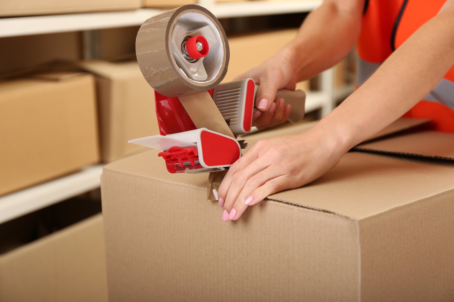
### Which is the more faraway one, the blurred cardboard box at pixel 122,107 or the brown packing tape roll?
The blurred cardboard box.

### How far back from the lens is the tape dispenser? A rough figure will do.
About 74 centimetres.

